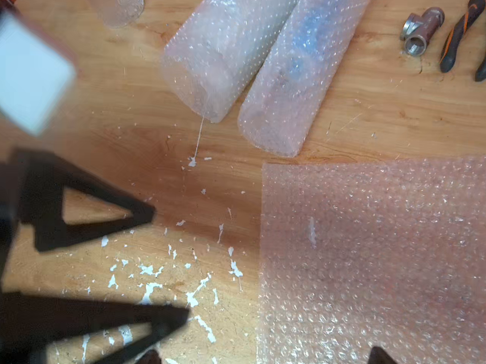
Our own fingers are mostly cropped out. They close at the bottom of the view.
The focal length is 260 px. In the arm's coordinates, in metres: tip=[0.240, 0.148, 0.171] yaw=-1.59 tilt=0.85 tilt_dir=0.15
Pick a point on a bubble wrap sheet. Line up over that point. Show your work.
Bubble wrap sheet: at (467, 263)
Spot straight below the gripper: (299, 341)
Error right in the picture ≈ 0.155 m
Error up in the picture ≈ 0.063 m
Picture right, in the arm's axes = (cos(yaw), sin(yaw)) = (cos(-1.59), sin(-1.59)) = (-0.019, -1.000)
Picture up, in the arm's axes = (-sin(yaw), cos(yaw)) = (1.000, -0.019)
Move = error right × picture right + error up × picture up = 0.155 × (-0.019, -1.000) + 0.063 × (1.000, -0.019) = (0.060, -0.156) m
New position = tip + move = (0.240, 0.148) + (0.060, -0.156) = (0.300, -0.008) m
Length of the move = √(0.060² + (-0.156)²) = 0.167 m
Lined up before moving (within 0.02 m)? 0.167 ≥ 0.02, so no
